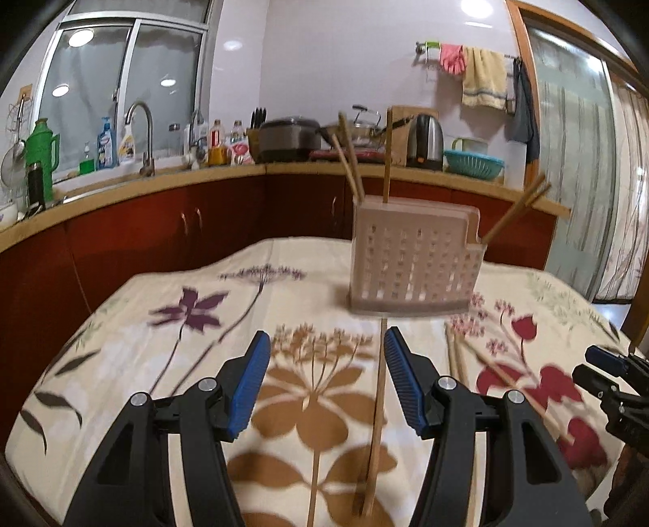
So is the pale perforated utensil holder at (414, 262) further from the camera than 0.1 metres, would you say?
Yes
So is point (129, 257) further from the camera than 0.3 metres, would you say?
Yes
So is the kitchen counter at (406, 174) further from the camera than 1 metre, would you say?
No
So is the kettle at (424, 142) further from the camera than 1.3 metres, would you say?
No
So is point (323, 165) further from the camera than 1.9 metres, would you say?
No
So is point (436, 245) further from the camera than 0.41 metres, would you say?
No
